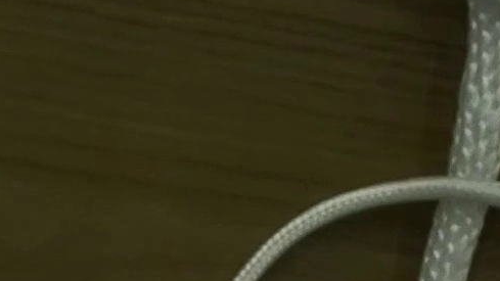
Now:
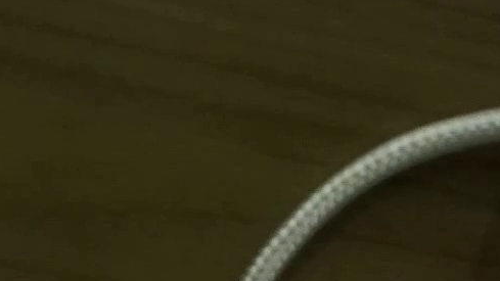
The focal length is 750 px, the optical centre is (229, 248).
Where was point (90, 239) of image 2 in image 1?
out of view
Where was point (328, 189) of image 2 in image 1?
[272, 241]
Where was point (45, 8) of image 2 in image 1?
[73, 128]
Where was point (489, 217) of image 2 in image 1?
[387, 255]
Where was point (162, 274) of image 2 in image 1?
out of view
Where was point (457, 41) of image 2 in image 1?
[355, 138]
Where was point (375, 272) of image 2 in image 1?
out of view
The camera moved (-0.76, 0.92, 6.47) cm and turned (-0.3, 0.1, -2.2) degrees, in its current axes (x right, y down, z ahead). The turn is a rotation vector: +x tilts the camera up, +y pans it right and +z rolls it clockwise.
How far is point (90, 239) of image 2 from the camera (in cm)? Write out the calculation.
In image 1: out of view, so can't triangulate
Depth ≈ 15.2 cm
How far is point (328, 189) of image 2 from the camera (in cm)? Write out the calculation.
In image 1: (272, 241)
Lens distortion: small
With the camera's turn undone = (272, 241) rotated by (0.3, -0.1, 2.2) degrees = (271, 239)
Parallax in x = 271 - 328 = -57 px
Pixels from centre = 271 - 229 = 42 px
Depth = (focal length · move right - pixels from centre · move ahead) / parallax = (750 · (-0.76) - 42 · 6.47) / (-57) = (-570 - 271.74) / (-57) = -841.74 / (-57) = 14.8 cm
